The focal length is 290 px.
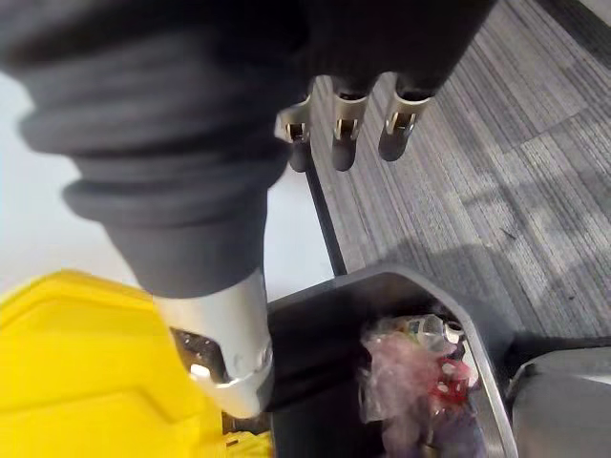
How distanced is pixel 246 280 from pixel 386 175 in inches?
26.70

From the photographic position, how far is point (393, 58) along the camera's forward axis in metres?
0.064

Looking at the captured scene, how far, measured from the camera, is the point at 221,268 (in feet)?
0.179

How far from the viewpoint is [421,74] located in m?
0.074

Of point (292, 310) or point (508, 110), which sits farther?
point (508, 110)

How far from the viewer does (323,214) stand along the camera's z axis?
809 mm

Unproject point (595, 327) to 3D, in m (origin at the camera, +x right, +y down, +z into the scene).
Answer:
(0.443, 0.134, 0.421)

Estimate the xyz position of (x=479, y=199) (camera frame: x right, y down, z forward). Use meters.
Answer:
(0.344, -0.072, 0.545)

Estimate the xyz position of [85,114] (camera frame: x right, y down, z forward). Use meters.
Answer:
(-0.030, -0.018, 0.041)

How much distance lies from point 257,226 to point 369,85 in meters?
0.060

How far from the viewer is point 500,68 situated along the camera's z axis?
21.55 inches

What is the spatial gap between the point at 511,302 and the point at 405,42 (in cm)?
57.8

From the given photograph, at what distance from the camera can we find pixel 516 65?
1.741 feet

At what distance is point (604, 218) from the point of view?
1.416 ft

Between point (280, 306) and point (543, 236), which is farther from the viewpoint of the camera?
point (543, 236)

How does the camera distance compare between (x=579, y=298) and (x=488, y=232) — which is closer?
(x=579, y=298)

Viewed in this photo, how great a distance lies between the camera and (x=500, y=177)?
20.76 inches

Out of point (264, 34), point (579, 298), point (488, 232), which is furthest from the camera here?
point (488, 232)

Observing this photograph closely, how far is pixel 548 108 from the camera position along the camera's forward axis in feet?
1.614

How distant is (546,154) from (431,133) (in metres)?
0.207

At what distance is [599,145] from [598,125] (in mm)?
33

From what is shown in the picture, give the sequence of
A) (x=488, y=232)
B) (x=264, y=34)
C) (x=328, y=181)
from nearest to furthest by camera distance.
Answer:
(x=264, y=34) → (x=488, y=232) → (x=328, y=181)

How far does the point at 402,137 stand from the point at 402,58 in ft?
0.295
